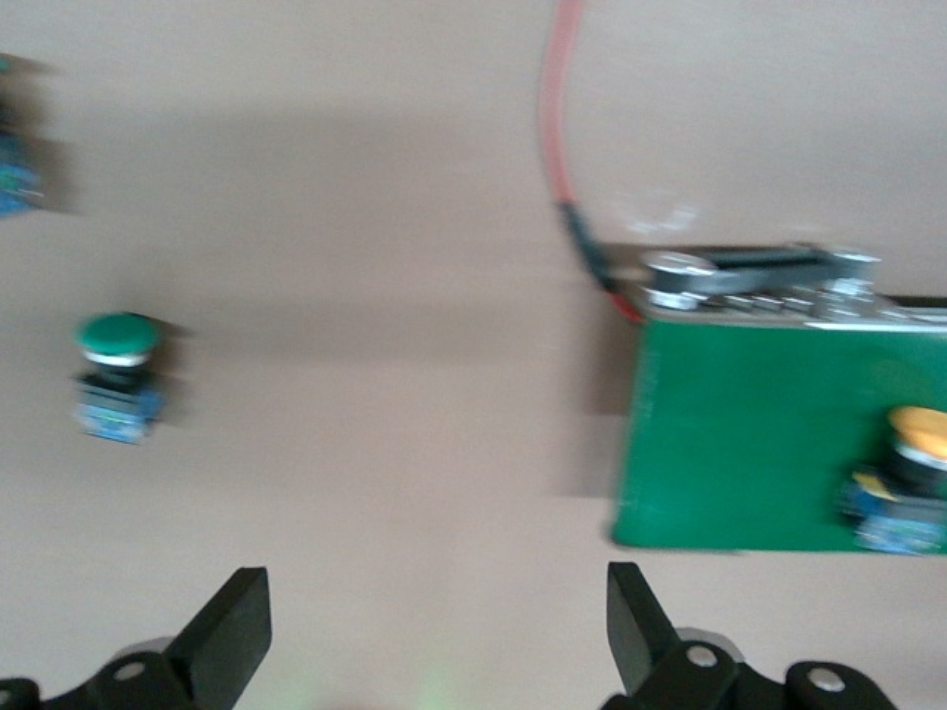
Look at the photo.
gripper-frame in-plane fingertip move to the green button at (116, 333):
206 mm to the left / 63 mm up
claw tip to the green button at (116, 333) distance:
281 mm
